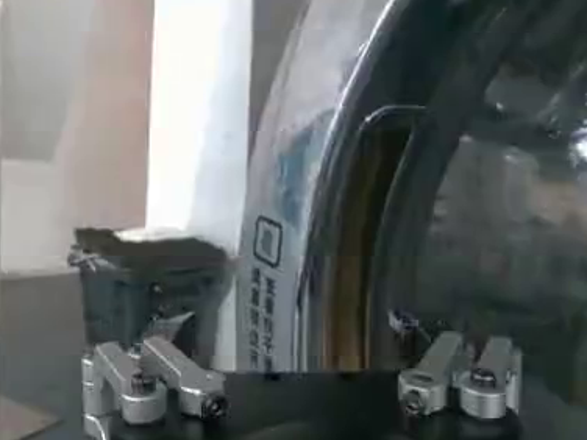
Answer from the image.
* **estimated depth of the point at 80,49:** 4.5 feet
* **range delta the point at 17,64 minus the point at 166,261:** -0.9 feet
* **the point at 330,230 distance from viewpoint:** 0.8 feet
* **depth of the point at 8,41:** 4.0 feet
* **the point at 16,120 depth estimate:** 4.2 feet
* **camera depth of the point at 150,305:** 4.9 feet
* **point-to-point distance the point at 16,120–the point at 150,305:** 2.0 feet
